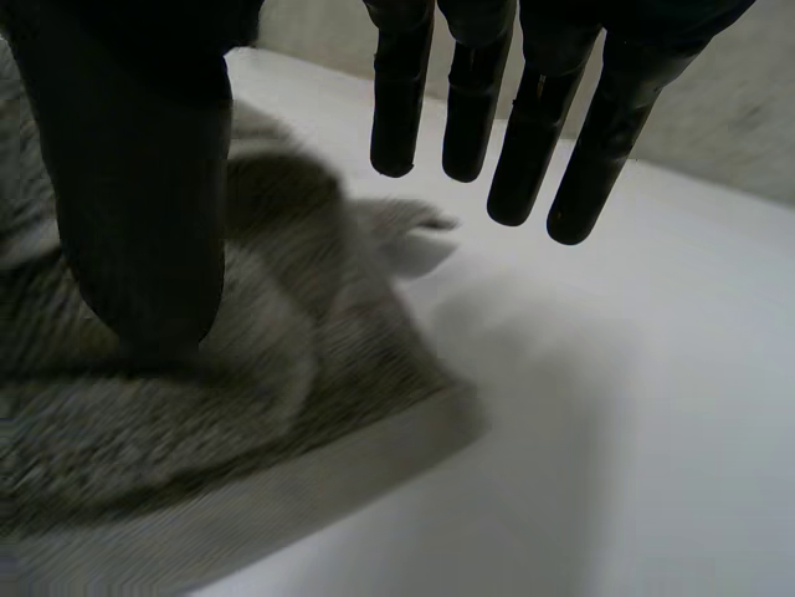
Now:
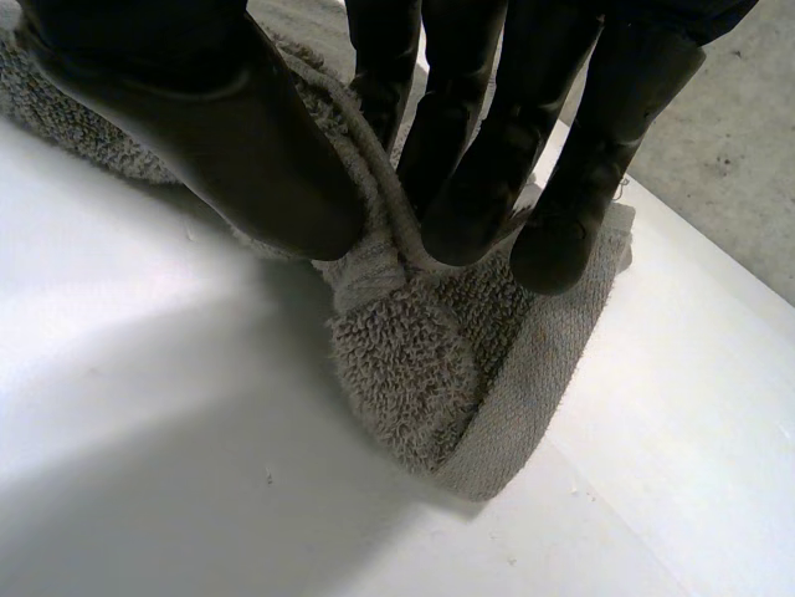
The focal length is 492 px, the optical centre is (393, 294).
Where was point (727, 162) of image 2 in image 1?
[754, 111]
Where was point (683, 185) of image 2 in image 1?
[712, 153]
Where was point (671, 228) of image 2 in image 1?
[718, 204]
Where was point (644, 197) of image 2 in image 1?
[672, 181]
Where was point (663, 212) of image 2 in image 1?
[701, 189]
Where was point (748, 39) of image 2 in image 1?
out of view
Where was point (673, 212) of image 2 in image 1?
[712, 184]
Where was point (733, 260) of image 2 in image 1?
out of view
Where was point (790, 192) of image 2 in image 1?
out of view
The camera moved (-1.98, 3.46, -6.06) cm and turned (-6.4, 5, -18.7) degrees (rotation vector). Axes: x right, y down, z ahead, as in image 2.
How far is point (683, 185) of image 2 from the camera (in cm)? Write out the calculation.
Same point in image 1: (712, 153)
Lens distortion: small
Corrected for the turn = (712, 153) rotated by (6.4, -5, 18.7) degrees = (697, 204)
Shift in y = 204 - 185 = 19 px
Pixels from centre = 204 - 294 = -90 px
Depth = (focal length · move down - pixels from centre · move ahead) / shift = (492 · 3.46 - (-90) · (-6.06)) / 19 = (1702.32 - 545.4) / 19 = 1156.92 / 19 = 60.9 cm
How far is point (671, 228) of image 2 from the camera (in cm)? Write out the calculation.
Same point in image 1: (718, 204)
Lens distortion: small
Corrected for the turn = (718, 204) rotated by (6.4, -5, 18.7) degrees = (684, 253)
Shift in y = 253 - 228 = 25 px
Pixels from centre = 253 - 294 = -41 px
Depth = (focal length · move down - pixels from centre · move ahead) / shift = (492 · 3.46 - (-41) · (-6.06)) / 25 = (1702.32 - 248.46) / 25 = 1453.86 / 25 = 58.2 cm
